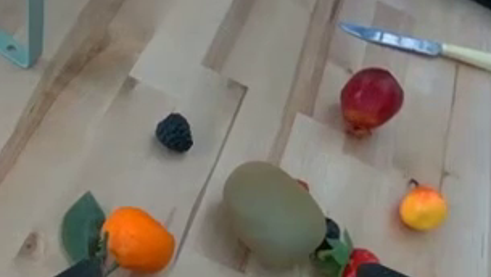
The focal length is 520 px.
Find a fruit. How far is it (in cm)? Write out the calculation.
Position in the image: (371, 92)
Endpoints: (344, 115), (396, 80)
Span in pixels = sqrt((396 - 344)^2 + (115 - 80)^2) = 63 px
Real span ≈ 4.8 cm
Distance from the camera = focal length * real span / span in pixels = 520 * 4.8 / 63 = 39.6 cm
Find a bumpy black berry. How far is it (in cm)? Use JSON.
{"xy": [174, 129], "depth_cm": 35.7}
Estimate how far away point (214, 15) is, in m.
0.450
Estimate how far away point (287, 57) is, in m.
0.448
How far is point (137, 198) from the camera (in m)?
0.341
